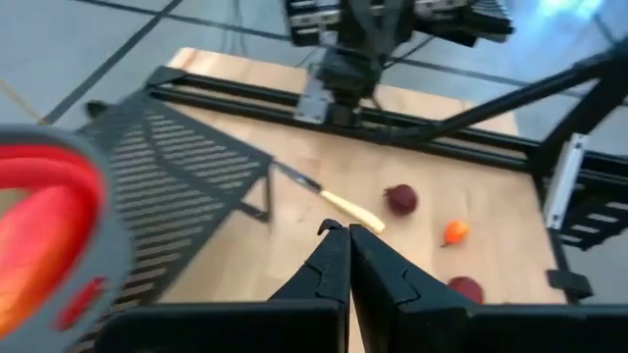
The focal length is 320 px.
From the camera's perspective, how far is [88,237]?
23.8 cm

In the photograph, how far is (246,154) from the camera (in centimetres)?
36.3

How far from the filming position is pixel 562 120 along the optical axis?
492mm

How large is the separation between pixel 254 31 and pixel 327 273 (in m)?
2.630

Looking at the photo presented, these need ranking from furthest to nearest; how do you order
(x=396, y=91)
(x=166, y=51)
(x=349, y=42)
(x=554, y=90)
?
(x=166, y=51) > (x=396, y=91) > (x=554, y=90) > (x=349, y=42)

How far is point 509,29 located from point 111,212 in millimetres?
843

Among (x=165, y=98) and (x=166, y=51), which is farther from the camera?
(x=166, y=51)

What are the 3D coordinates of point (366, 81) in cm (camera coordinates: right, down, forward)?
(7.9, -15.4, 50.0)

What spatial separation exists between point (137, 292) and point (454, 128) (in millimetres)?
490

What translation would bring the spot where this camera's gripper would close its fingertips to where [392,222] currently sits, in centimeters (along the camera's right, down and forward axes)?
(10.4, 4.5, 37.0)

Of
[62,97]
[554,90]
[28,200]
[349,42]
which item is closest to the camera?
[28,200]

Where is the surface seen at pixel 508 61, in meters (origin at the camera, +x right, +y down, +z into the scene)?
(1.405, -0.867, 2.301)

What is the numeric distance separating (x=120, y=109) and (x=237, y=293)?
272mm

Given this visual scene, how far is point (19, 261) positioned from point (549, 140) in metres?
0.669

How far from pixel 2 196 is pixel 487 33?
880 mm

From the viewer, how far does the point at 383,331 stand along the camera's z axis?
6.8 cm

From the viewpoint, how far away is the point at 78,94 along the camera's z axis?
71.58 inches

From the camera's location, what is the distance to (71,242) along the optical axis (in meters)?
0.230

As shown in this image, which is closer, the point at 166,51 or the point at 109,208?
the point at 109,208

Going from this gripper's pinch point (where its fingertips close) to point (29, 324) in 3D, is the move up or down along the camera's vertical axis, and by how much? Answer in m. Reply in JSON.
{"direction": "down", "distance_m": 0.059}

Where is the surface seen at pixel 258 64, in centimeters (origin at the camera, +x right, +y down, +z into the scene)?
(-12.7, -25.4, 69.6)

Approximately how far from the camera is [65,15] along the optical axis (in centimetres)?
228.3

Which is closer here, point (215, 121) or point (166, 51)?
point (215, 121)

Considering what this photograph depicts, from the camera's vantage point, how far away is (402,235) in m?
0.467

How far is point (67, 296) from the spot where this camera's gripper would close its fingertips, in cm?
17.6

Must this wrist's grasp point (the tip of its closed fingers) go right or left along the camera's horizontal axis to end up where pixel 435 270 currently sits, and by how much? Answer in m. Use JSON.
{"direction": "right", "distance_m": 0.154}

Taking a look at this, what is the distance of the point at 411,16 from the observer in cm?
30.0
